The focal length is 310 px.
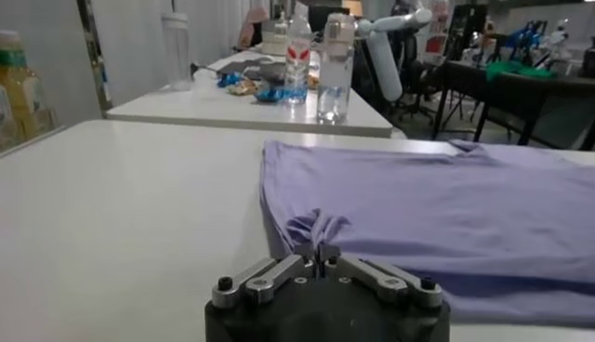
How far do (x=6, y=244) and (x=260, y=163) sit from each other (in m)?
0.277

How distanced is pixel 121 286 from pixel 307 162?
262 millimetres

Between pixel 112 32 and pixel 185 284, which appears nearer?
pixel 185 284

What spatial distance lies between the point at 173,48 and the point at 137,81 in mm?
1675

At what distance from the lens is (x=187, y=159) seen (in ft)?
1.438

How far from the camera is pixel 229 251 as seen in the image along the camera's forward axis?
10.72 inches

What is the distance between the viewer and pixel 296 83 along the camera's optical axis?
0.767m

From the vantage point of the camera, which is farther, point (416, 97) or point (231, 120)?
point (416, 97)

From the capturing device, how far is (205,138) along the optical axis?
1.696 ft

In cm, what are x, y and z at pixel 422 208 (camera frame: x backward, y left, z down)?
(-33.3, -13.3, 3.8)

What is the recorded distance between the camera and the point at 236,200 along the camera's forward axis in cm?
34.8

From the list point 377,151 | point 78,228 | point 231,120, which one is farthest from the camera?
point 231,120

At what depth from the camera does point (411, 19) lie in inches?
68.17

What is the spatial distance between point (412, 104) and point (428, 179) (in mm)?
3576

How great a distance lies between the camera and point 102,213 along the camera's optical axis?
310mm

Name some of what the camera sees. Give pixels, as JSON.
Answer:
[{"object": "fabric bunches", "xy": [316, 232]}]

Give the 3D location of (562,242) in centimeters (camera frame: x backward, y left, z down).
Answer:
(-29.1, -25.3, 6.6)

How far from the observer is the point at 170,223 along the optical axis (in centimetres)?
30.3
